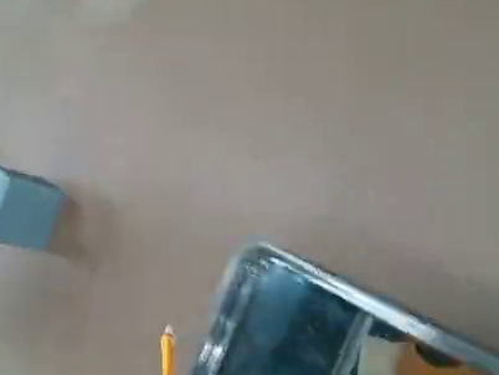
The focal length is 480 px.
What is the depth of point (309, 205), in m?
0.366
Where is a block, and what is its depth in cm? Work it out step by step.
Pixel: (19, 207)
Edge pixels: (7, 243), (27, 174)
Apparent span = √((27 - 7)² + (243 - 174)²) = 72 px
Physical span ≈ 9.4 cm
Depth = focal length · physical span / apparent span = 480 · 9.4 / 72 = 62.7 cm
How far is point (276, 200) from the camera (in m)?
0.391
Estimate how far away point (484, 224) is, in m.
0.277
